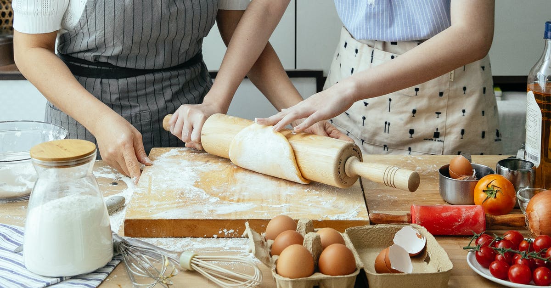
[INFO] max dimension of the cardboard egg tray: 25.1 cm
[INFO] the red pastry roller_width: 4.1 cm
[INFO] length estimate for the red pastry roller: 22.0 cm
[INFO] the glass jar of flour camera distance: 98.4 cm
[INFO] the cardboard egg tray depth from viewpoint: 105.0 cm
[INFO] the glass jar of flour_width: 9.9 cm
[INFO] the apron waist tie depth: 148.4 cm
